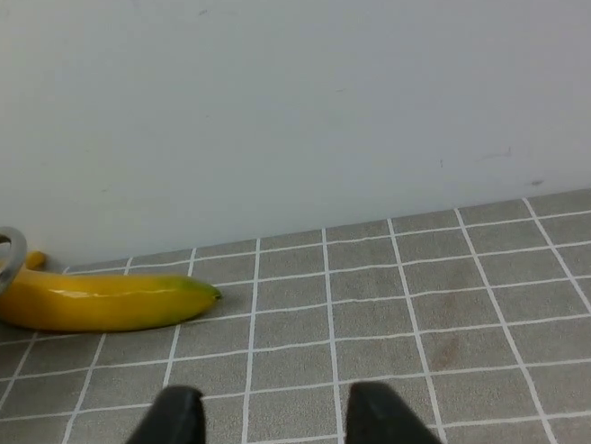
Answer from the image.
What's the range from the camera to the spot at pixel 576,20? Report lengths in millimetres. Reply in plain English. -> In this image, the depth of the spot at pixel 576,20 is roughly 551 mm.
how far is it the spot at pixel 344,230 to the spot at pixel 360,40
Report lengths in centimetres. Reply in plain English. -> The estimated distance from the spot at pixel 360,40 to the spot at pixel 344,230 is 13.7 cm.
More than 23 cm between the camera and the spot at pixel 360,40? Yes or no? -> Yes.
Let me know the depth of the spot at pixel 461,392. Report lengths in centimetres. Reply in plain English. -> The distance from the camera to the spot at pixel 461,392 is 42.1 cm.
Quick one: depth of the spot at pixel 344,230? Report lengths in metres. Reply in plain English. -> From the viewpoint of this photo, the spot at pixel 344,230 is 0.601 m away.
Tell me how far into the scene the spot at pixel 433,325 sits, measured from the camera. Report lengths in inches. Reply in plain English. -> The distance between the lens and the spot at pixel 433,325 is 18.8 in.
